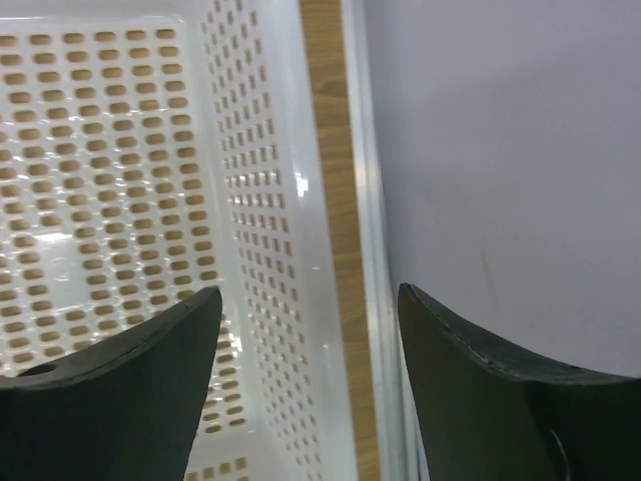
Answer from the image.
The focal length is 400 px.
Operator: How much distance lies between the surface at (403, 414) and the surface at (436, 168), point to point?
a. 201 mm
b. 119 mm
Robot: a. 201 mm
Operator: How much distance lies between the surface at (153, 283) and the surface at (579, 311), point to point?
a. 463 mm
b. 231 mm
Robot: b. 231 mm
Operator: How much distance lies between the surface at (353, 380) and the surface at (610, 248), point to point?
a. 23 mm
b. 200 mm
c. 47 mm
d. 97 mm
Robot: b. 200 mm
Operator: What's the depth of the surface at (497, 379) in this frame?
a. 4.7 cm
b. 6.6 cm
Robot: b. 6.6 cm
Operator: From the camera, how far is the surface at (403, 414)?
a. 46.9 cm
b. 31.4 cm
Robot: b. 31.4 cm
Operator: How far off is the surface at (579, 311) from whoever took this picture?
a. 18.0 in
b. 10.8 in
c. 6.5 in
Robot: c. 6.5 in
